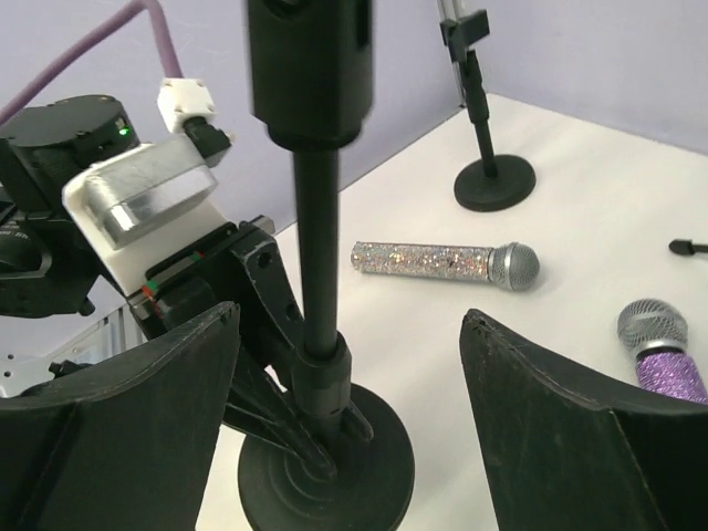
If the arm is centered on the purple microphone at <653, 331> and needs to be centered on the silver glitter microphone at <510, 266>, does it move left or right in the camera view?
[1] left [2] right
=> 1
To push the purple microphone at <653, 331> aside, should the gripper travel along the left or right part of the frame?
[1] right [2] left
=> 1
